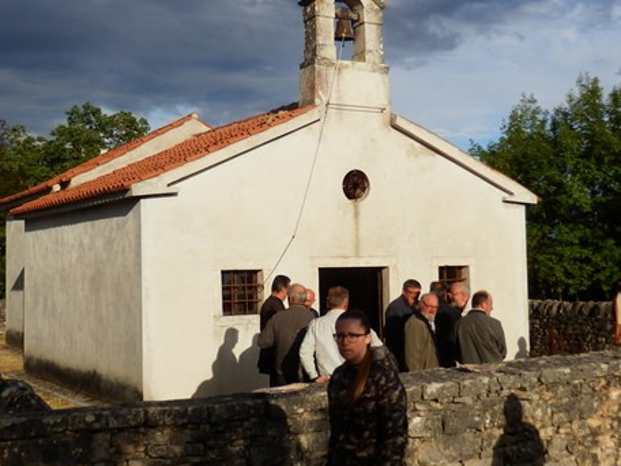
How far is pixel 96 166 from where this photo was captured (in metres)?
21.4

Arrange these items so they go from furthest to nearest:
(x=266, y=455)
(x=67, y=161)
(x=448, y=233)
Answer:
(x=67, y=161) → (x=448, y=233) → (x=266, y=455)

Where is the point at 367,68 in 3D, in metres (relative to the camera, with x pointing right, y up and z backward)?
(0.99, 2.89, -15.54)

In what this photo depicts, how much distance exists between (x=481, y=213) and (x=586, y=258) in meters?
16.1

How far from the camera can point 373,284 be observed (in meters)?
16.3

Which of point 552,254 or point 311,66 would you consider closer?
point 311,66

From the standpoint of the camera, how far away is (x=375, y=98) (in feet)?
50.9

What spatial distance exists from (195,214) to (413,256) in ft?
13.4

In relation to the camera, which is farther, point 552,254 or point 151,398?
point 552,254

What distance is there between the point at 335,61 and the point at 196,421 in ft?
32.2

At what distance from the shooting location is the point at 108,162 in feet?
71.2

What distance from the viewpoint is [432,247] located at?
52.0 ft

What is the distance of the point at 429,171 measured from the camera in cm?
1588

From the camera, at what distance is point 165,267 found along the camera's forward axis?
13624 mm

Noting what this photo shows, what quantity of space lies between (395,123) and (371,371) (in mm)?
10822

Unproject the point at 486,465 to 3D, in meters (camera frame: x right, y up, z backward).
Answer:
(1.57, -2.07, -7.99)

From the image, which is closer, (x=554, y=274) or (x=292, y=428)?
(x=292, y=428)

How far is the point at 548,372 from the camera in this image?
27.5ft

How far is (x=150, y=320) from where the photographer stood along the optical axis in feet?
44.3

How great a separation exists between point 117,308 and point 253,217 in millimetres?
2652

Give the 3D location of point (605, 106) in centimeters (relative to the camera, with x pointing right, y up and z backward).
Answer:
(1173, 501, -3516)

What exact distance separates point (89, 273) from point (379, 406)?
11473 millimetres

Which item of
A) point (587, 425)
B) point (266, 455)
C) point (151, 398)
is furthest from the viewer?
point (151, 398)
